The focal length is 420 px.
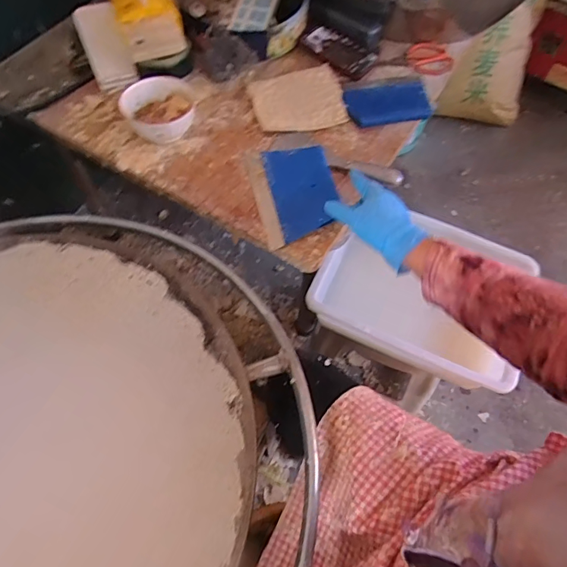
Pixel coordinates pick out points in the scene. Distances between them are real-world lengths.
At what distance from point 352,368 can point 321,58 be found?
0.73 meters

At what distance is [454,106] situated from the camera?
152.2 centimetres

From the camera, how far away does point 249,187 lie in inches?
26.22

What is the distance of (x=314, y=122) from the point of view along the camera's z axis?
2.443ft

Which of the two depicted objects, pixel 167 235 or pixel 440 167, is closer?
pixel 167 235

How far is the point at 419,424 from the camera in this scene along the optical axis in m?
0.55

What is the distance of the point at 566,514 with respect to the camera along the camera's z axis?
0.19m

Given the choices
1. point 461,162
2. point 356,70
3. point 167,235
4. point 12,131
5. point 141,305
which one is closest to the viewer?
point 141,305

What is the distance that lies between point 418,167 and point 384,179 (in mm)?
1005

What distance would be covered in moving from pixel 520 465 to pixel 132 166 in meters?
0.68

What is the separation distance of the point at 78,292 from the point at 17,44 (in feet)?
2.88

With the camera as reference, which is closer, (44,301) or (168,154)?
(44,301)

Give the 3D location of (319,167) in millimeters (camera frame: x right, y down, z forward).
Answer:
(57, -185, 669)

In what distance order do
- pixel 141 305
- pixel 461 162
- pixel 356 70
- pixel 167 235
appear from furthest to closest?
1. pixel 461 162
2. pixel 356 70
3. pixel 167 235
4. pixel 141 305

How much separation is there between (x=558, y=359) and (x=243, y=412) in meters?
0.32

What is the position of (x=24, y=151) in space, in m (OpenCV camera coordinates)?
(-0.635, -0.324, 1.025)

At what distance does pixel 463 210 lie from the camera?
137.3 cm

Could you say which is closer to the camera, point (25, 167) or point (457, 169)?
point (25, 167)

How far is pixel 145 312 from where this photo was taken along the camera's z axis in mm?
534

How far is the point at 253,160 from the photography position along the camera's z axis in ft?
2.29

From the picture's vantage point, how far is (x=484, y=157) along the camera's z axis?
1477 mm

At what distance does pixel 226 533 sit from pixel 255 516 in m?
0.34

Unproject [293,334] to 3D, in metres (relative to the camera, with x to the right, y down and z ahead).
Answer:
(0.028, 0.141, 1.147)
